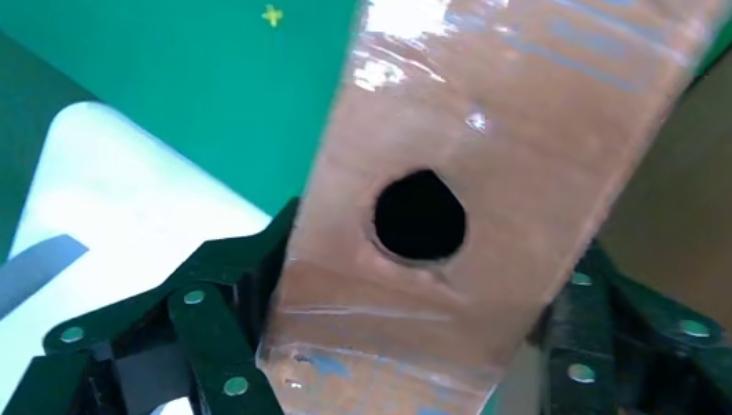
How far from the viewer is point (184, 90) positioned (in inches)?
15.31

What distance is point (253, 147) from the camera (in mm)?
397

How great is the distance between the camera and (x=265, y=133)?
1.277ft

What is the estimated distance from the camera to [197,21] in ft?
1.187

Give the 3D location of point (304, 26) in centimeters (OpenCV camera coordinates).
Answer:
(-3.6, -10.5, 34.5)

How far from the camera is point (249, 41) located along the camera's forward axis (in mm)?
359

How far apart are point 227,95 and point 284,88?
41 millimetres

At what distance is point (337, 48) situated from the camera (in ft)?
1.137

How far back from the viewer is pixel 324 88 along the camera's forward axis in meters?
0.361

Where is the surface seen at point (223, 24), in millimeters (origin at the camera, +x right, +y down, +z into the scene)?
(-86, -111, 358)

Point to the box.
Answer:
(497, 103)

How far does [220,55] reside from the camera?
0.369 meters

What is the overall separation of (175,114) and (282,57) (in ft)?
0.308
